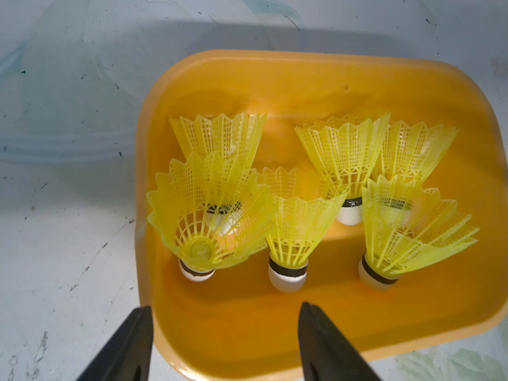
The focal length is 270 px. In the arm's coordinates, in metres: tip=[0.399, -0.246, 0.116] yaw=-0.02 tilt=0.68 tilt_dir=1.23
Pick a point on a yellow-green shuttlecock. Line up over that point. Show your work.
Yellow-green shuttlecock: at (211, 217)
Spot straight below the gripper: (199, 270)
Gap right in the picture ≈ 0.008 m
Gap up in the picture ≈ 0.028 m
Picture right, in the arm's axes = (cos(yaw), sin(yaw)) = (cos(-0.02), sin(-0.02)) = (1.000, -0.020)
Picture up, in the arm's axes = (-sin(yaw), cos(yaw)) = (0.020, 1.000)
Move = gap right × picture right + gap up × picture up = 0.008 × (1.000, -0.020) + 0.028 × (0.020, 1.000) = (0.009, 0.028) m
Target = tip + move = (0.399, -0.246) + (0.009, 0.028) = (0.408, -0.218) m
Distance to move = √(0.009² + 0.028²) = 0.029 m
Lined up to begin with (within 0.02 m)? 0.029 ≥ 0.02, so no
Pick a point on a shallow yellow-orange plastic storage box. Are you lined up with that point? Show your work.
Shallow yellow-orange plastic storage box: at (222, 308)
Spot straight below the gripper: (199, 270)
Gap right in the picture ≈ 0.023 m
Gap up in the picture ≈ -0.033 m
Picture right, in the arm's axes = (cos(yaw), sin(yaw)) = (cos(-0.02), sin(-0.02)) = (1.000, -0.020)
Picture up, in the arm's axes = (-sin(yaw), cos(yaw)) = (0.020, 1.000)
Move = gap right × picture right + gap up × picture up = 0.023 × (1.000, -0.020) + (-0.033) × (0.020, 1.000) = (0.022, -0.033) m
Target = tip + move = (0.399, -0.246) + (0.022, -0.033) = (0.421, -0.279) m
Distance to move = √(0.022² + (-0.033)²) = 0.040 m
Lined up (within 0.02 m)? 0.040 ≥ 0.02, so no
